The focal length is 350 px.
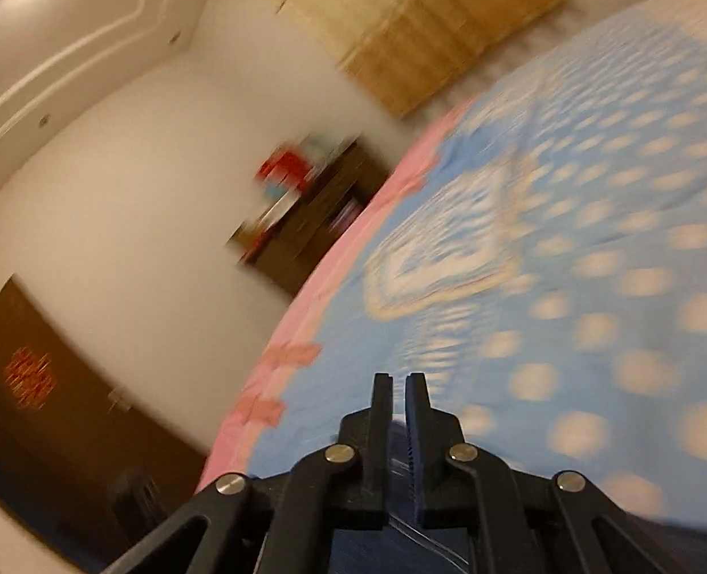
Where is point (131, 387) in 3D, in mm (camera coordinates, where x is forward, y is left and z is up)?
(1808, 1407, -608)

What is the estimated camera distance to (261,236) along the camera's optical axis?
6.870ft

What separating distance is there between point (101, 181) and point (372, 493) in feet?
9.03

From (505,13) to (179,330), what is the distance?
270.1cm

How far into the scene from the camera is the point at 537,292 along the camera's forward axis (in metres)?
0.28

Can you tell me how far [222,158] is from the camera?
250.1 cm

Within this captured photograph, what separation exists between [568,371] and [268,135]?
3018 mm

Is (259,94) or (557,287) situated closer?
(557,287)

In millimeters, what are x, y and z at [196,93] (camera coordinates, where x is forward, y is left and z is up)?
(2488, 1410, 1664)

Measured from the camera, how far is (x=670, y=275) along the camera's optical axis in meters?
0.16

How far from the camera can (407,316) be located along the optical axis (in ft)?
1.45

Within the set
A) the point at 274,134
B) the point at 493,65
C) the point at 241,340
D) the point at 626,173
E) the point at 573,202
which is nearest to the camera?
the point at 626,173

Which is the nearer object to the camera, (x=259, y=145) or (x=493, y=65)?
(x=493, y=65)

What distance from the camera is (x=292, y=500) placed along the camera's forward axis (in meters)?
0.06

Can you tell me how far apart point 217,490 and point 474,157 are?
2.350 ft

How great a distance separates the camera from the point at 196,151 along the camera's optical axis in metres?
2.40

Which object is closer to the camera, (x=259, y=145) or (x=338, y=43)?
(x=338, y=43)

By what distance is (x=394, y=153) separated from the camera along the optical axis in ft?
8.25

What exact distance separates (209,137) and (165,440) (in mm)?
2224

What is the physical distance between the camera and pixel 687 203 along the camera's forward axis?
0.17 metres

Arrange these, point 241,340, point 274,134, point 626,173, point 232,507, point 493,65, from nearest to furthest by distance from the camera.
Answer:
1. point 232,507
2. point 626,173
3. point 493,65
4. point 241,340
5. point 274,134

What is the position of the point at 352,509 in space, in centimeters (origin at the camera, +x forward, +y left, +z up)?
(6.3, 0.2, -4.7)

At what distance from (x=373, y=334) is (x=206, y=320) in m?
1.99
